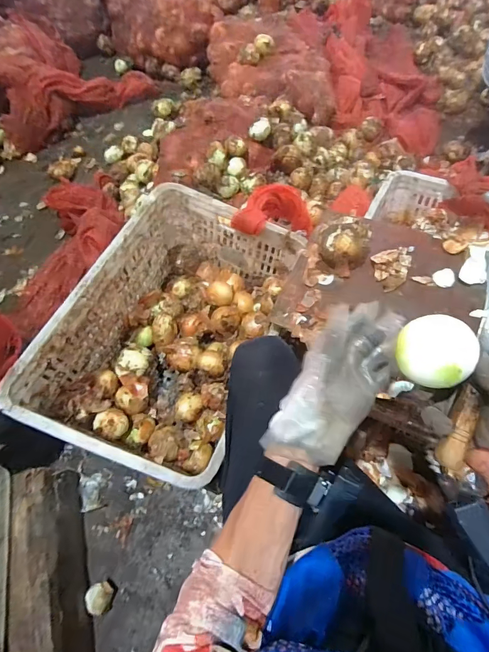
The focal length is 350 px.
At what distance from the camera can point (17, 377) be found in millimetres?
607

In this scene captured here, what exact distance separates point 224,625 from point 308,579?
81 millimetres

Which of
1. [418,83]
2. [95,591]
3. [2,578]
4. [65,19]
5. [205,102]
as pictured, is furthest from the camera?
[65,19]

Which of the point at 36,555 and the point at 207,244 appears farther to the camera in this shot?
the point at 207,244

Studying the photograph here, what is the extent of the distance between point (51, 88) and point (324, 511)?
180.3 centimetres

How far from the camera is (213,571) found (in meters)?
0.32

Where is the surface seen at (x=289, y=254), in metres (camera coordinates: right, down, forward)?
(0.107, -0.162, 0.785)

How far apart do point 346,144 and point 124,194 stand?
792 mm

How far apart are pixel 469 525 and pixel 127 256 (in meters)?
0.71

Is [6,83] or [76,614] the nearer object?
[76,614]

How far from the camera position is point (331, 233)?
61.6 centimetres

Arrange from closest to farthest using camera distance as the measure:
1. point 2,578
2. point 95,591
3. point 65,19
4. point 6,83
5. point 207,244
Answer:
point 2,578 < point 95,591 < point 207,244 < point 6,83 < point 65,19

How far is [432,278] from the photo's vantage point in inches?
23.77

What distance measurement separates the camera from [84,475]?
2.825ft

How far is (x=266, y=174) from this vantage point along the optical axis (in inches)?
45.24

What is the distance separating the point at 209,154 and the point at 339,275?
2.290 feet

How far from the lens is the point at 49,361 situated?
2.165ft

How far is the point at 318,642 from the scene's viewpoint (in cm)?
28.9

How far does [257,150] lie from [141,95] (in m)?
0.84

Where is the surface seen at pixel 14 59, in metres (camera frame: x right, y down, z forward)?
(-0.909, -1.080, 1.558)

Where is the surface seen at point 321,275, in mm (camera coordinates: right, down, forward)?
(150, -96, 646)

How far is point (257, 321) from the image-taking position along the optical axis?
81.0 cm

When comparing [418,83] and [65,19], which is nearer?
[418,83]
